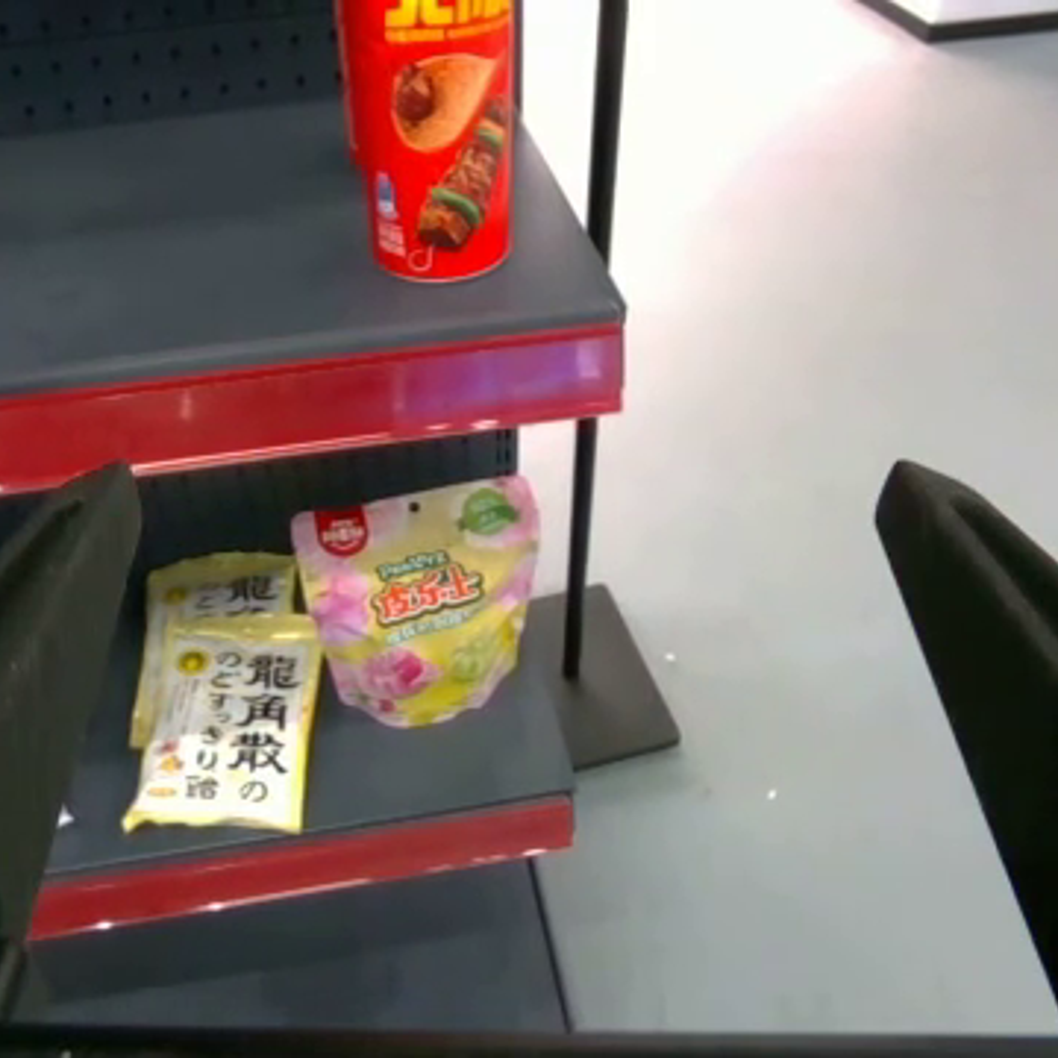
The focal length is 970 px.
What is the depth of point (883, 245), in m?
2.24
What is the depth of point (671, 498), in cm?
174.8
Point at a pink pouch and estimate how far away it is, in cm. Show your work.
Pixel: (418, 603)
Endpoints: (319, 628), (529, 588)
Size in pixels = √((529 − 319)² + (628 − 588)²) = 214 px
Real size ≈ 16.4 cm
Distance from the camera = focal length × real size / size in pixels = 970 × 16.4 / 214 = 74.3 cm
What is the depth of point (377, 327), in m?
0.43
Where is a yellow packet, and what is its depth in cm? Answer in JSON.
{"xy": [227, 692], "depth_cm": 80.2}
